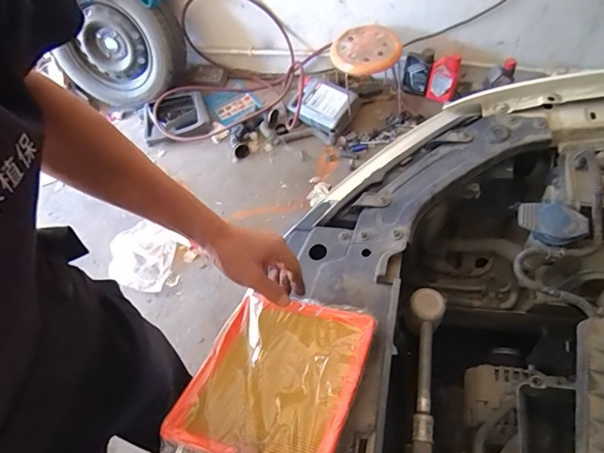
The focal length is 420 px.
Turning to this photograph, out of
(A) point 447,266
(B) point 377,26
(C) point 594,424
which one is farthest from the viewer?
(B) point 377,26

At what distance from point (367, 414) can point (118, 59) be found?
183.7cm

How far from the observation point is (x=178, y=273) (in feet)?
5.072

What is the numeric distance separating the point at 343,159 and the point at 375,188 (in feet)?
3.405

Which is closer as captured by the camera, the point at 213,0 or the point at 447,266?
the point at 447,266

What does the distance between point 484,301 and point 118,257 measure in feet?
4.284

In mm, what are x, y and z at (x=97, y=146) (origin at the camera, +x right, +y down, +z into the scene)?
(-216, -85, 465)

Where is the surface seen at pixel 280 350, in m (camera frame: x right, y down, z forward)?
(-0.026, 0.156, 0.528)

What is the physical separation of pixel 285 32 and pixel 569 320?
1.521 meters

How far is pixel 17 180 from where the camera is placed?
25.0 centimetres

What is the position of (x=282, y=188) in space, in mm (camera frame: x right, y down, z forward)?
(-76, -156, 1713)

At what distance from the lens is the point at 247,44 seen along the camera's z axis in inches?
72.99

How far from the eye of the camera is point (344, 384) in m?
0.470

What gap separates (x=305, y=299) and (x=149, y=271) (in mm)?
1130

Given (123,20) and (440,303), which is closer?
(440,303)

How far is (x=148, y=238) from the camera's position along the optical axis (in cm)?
164.3

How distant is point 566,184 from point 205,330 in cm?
116.2

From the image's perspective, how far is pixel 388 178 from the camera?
69.4cm

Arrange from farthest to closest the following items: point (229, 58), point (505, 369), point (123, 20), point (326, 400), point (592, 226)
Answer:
point (229, 58) > point (123, 20) > point (505, 369) > point (592, 226) > point (326, 400)

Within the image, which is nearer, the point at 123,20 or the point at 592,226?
the point at 592,226

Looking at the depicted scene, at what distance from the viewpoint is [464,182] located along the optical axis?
2.200ft

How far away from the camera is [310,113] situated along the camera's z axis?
172.4 centimetres

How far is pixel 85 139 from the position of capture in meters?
0.462
